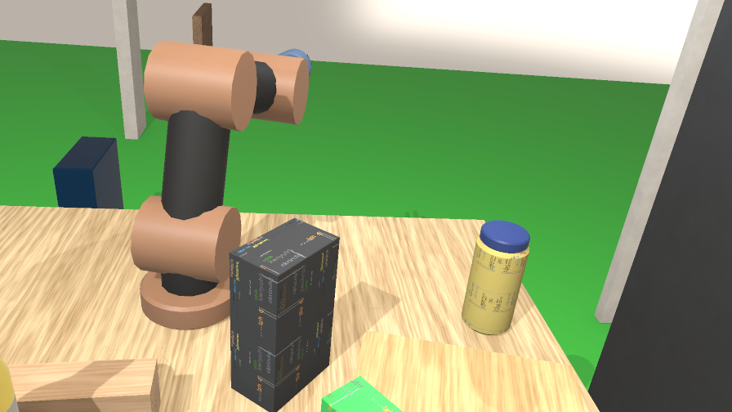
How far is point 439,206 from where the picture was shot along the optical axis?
2657 mm

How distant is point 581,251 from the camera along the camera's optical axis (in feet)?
7.894

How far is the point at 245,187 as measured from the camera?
8.674 feet

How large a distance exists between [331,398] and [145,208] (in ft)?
1.332

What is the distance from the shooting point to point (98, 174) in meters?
1.641

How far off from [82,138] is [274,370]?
4.734 ft

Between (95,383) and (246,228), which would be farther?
(246,228)

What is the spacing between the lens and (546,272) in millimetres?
2233

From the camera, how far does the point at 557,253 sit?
237.0cm

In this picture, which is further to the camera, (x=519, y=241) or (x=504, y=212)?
(x=504, y=212)

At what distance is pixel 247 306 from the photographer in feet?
1.945

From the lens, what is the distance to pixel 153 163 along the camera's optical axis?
2.787m

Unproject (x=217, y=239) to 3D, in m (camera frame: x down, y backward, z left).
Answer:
(0.040, -0.700, 0.176)

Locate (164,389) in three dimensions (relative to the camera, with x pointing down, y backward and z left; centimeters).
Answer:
(20.3, -65.0, 22.2)

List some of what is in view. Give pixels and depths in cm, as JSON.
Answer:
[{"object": "box", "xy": [282, 311], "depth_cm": 57.8}, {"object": "jar", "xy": [495, 277], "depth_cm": 74.1}]

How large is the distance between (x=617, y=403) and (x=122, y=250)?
3.332 ft

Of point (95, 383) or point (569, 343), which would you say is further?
point (569, 343)

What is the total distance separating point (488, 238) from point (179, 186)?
382mm
